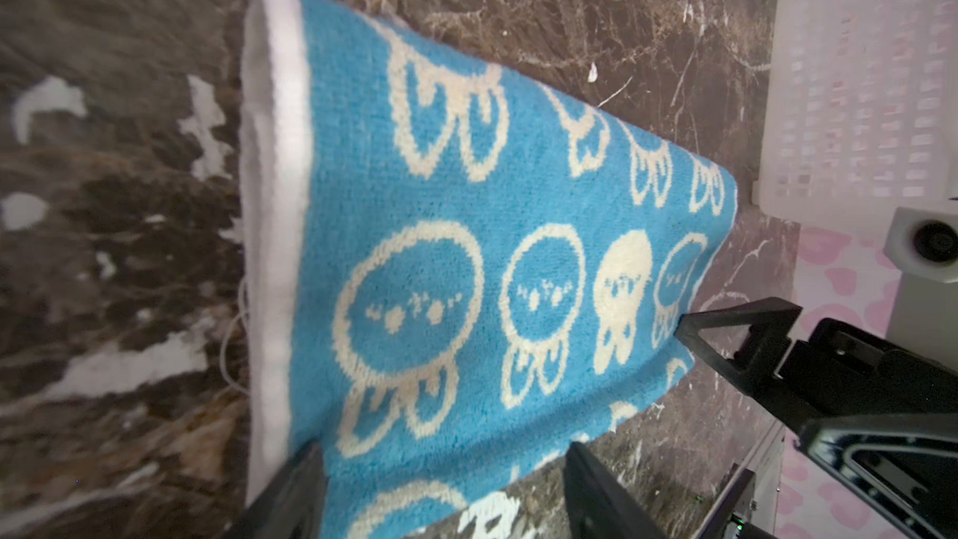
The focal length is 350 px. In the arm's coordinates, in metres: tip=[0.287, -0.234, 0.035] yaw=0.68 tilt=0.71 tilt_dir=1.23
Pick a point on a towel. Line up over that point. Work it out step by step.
Towel: at (483, 239)
Going straight down, the gripper lands at: (404, 434)
Error right in the image ≈ 0.023 m
Error up in the image ≈ 0.054 m
Image right, in the arm's axes = (cos(yaw), sin(yaw)) = (cos(0.68), sin(0.68)) = (0.778, 0.629)
Image up, in the arm's axes = (-sin(yaw), cos(yaw)) = (-0.629, 0.778)
Move = error right × image right + error up × image up = 0.023 × (0.778, 0.629) + 0.054 × (-0.629, 0.778) = (-0.016, 0.056) m
New position = tip + move = (0.287, -0.234) + (-0.016, 0.056) = (0.271, -0.178) m
Distance to move = √((-0.016)² + 0.056²) = 0.058 m
Lined up to begin with (within 0.02 m)? 0.058 ≥ 0.02, so no
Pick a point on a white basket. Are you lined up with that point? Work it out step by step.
White basket: at (851, 143)
Going straight down, the gripper lands at: (404, 434)
Error right in the image ≈ 0.360 m
Error up in the image ≈ 0.111 m
Image right, in the arm's axes = (cos(yaw), sin(yaw)) = (cos(0.68), sin(0.68)) = (0.778, 0.629)
Image up, in the arm's axes = (-sin(yaw), cos(yaw)) = (-0.629, 0.778)
Move = error right × image right + error up × image up = 0.360 × (0.778, 0.629) + 0.111 × (-0.629, 0.778) = (0.210, 0.313) m
New position = tip + move = (0.287, -0.234) + (0.210, 0.313) = (0.497, 0.079) m
Distance to move = √(0.210² + 0.313²) = 0.377 m
Lined up (within 0.02 m)? 0.377 ≥ 0.02, so no
